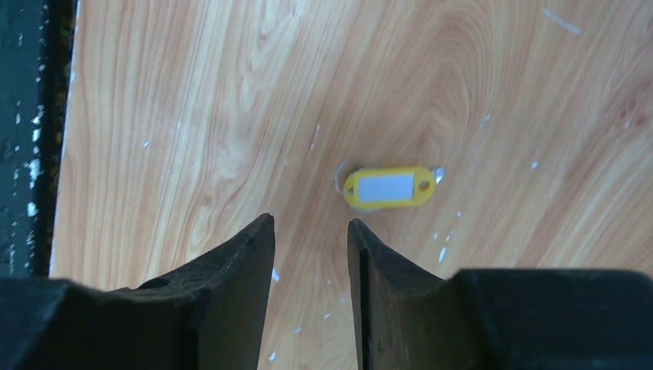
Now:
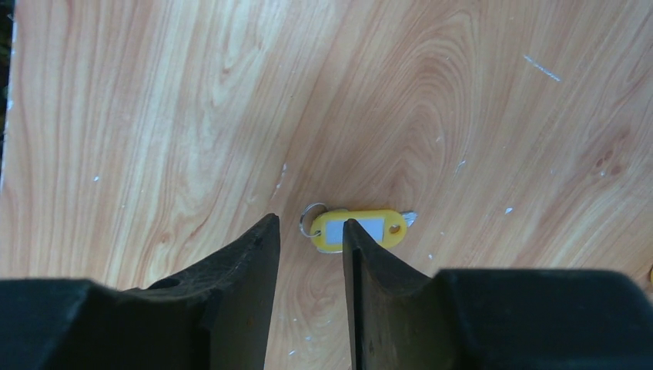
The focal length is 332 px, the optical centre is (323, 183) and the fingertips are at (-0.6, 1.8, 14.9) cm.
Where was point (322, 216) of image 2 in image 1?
[354, 174]
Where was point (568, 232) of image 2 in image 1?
[596, 186]
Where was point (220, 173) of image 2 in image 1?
[258, 134]
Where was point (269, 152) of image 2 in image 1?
[303, 113]
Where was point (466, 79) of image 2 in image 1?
[486, 35]
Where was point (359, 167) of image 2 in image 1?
[388, 125]
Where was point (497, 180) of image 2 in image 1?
[521, 135]
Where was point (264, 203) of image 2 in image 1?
[299, 164]
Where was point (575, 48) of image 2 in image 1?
[593, 0]
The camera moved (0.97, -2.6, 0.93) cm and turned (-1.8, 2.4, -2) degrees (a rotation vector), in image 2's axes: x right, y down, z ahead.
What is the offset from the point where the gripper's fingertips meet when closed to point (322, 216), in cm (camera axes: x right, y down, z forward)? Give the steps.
Match in image 1: (354, 174)
Lens distortion: small
Without the rotation = (354, 174) rotated by (1.8, -2.4, 2) degrees = (341, 164)
Shift in y = 164 − 216 = -52 px
Pixels from centre = 164 − 183 = -19 px
Depth = (focal length × move down − pixels from centre × move ahead) / shift = (332 × (-2.6) − (-19) × 0.93) / (-52) = (-863.2 − (-17.67)) / (-52) = -845.53 / (-52) = 16.3 cm
Right of the camera = (x − centre x) × depth / focal length = (322 − 323) × 16.3 / 332 = 0.0 cm
Down from the camera = (y − centre y) × depth / focal length = (216 − 183) × 16.3 / 332 = 1.6 cm
Offset = (right, down, depth) − fingertips = (0.0, 1.6, 16.3) − (-0.6, 1.8, 14.9) = (0.6, -0.2, 1.4) cm
Would the fingertips close on that exact spot? maybe
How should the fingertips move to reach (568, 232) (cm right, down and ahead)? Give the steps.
Match in image 1: (596, 186)
Lens distortion: small
Without the rotation = (596, 186) rotated by (1.8, -2.4, 2) degrees = (573, 185)
Shift in y = 185 − 232 = -47 px
Pixels from centre = 185 − 183 = 2 px
Depth = (focal length × move down − pixels from centre × move ahead) / shift = (332 × (-2.6) − 2 × 0.93) / (-47) = (-863.2 − 1.86) / (-47) = -865.06 / (-47) = 18.4 cm
Right of the camera ≈ 13.8 cm
Down from the camera ≈ 2.8 cm
Offset = (right, down, depth) − fingertips = (13.8, 2.8, 18.4) − (-0.6, 1.8, 14.9) = (14.4, 1.0, 3.5) cm
Would the fingertips close on that exact spot? no
